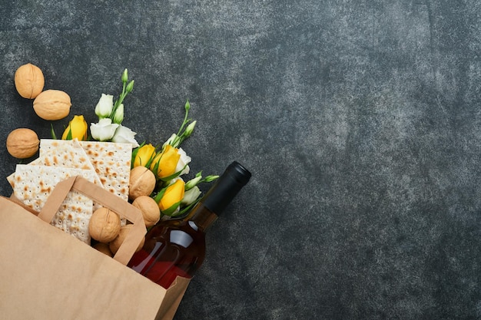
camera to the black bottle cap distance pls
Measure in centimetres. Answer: 87.8 cm
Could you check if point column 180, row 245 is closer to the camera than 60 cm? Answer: No
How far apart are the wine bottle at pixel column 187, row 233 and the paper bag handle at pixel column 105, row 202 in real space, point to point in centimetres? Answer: 10.7 cm
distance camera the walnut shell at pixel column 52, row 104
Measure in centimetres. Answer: 99.4 cm
